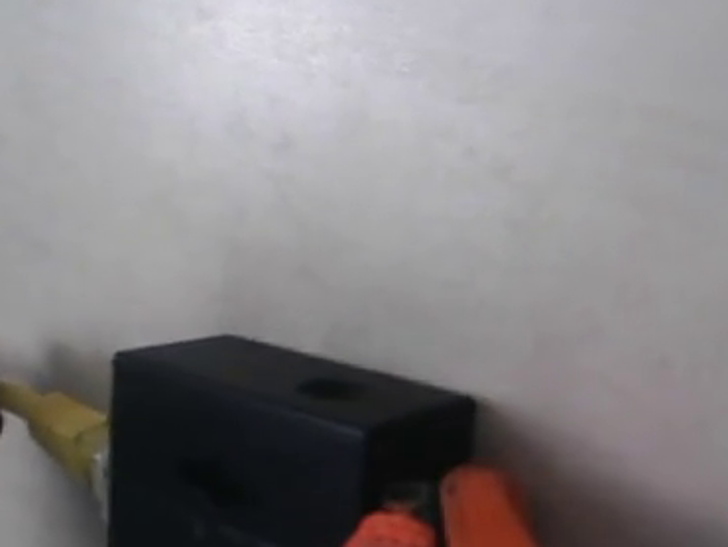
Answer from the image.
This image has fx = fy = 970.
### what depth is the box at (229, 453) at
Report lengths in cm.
12.5 cm.

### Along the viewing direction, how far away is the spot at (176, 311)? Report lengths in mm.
171 mm.

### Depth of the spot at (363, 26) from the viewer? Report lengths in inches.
5.4 in.

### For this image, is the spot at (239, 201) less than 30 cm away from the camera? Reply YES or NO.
YES.

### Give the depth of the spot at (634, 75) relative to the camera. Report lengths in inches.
4.4 in.

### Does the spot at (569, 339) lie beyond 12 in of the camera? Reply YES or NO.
NO.

